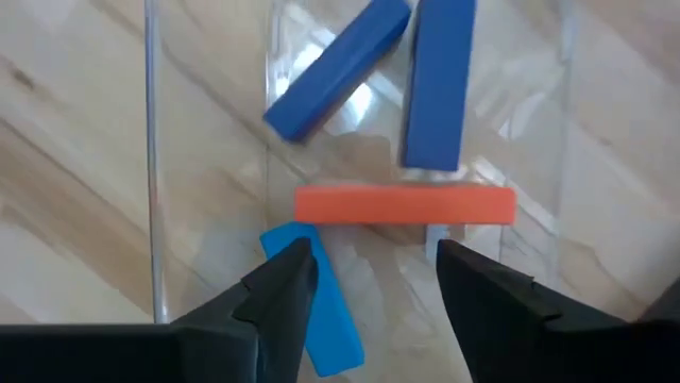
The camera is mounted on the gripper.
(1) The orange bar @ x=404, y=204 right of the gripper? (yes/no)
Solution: Yes
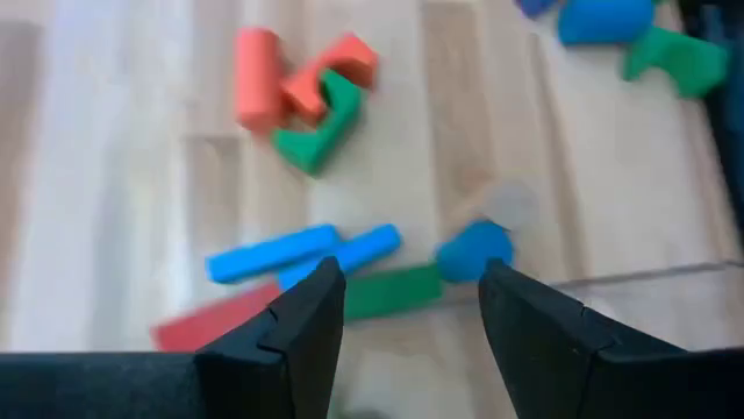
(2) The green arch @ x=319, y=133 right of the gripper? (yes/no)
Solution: No
